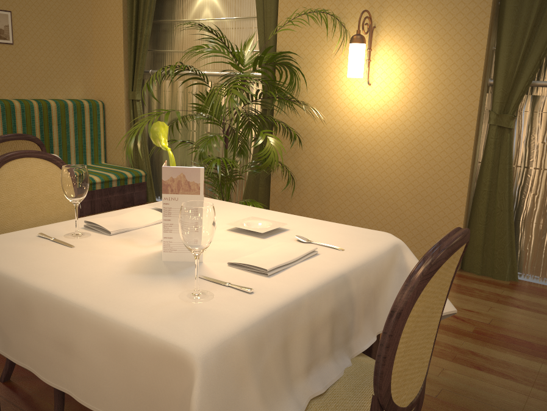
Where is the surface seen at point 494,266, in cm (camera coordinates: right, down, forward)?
(153, 42, 379)

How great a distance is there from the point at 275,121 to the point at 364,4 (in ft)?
3.49

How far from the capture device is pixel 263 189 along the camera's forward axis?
189 inches

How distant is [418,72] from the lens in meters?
3.86

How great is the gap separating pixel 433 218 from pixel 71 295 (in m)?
3.16

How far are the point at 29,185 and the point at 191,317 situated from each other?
4.44 feet

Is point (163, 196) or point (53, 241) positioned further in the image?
point (53, 241)

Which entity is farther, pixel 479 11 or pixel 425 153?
pixel 425 153

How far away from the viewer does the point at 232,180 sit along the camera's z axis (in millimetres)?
4015

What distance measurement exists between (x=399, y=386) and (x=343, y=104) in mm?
3201

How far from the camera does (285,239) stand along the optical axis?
1818 mm

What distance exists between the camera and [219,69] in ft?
16.8

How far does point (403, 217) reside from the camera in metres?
4.09

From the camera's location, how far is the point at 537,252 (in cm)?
377

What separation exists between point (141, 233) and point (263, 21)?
126 inches

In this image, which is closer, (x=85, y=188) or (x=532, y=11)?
(x=85, y=188)

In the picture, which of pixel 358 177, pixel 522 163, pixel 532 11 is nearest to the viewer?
pixel 532 11

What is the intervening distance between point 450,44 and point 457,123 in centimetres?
53

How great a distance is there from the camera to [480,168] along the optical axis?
12.5 feet

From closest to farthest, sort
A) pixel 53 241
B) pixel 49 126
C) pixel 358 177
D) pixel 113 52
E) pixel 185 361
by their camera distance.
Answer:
1. pixel 185 361
2. pixel 53 241
3. pixel 358 177
4. pixel 49 126
5. pixel 113 52

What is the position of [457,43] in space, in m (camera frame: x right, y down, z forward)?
(1.24, -1.09, 3.68)

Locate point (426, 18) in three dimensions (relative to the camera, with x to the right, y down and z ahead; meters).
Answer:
(1.05, -1.29, 3.77)

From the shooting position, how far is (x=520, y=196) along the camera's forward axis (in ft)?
12.4
